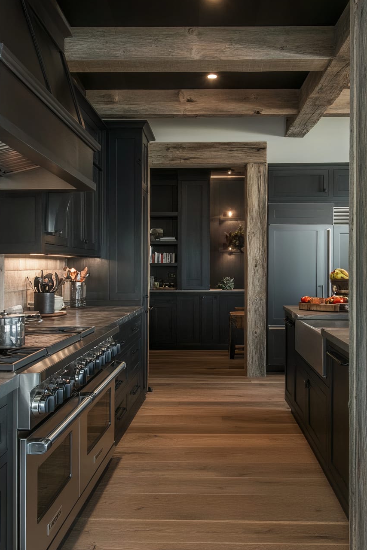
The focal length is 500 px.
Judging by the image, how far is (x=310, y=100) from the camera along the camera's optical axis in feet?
14.5

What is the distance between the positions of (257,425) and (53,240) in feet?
7.44

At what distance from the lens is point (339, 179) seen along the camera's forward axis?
240 inches

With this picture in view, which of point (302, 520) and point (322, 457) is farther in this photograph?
point (322, 457)

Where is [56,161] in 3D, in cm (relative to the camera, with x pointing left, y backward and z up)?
(60, -235, 54)

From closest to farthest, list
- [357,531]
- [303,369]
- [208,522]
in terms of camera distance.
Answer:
[357,531] → [208,522] → [303,369]

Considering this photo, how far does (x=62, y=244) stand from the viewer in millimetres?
3506

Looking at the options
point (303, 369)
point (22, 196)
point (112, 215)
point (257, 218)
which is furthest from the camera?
point (257, 218)

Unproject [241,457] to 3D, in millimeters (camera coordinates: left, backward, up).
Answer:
(-400, -3490, -1256)

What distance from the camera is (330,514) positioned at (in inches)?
106

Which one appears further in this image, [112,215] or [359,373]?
[112,215]

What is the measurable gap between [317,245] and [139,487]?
13.0 feet

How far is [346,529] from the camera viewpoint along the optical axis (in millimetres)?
2534

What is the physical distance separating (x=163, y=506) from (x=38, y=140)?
2012 millimetres

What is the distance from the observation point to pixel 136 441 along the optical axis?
12.5 ft

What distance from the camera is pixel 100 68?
3637 mm

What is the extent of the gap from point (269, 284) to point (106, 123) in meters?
2.72

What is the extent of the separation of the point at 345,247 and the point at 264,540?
4.34 meters

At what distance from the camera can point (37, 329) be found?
285 cm

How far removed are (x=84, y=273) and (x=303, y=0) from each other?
9.00 feet

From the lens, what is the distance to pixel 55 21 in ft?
9.53

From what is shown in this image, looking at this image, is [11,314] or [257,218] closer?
[11,314]

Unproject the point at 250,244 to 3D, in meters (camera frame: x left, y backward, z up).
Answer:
(-0.80, -5.99, 0.37)
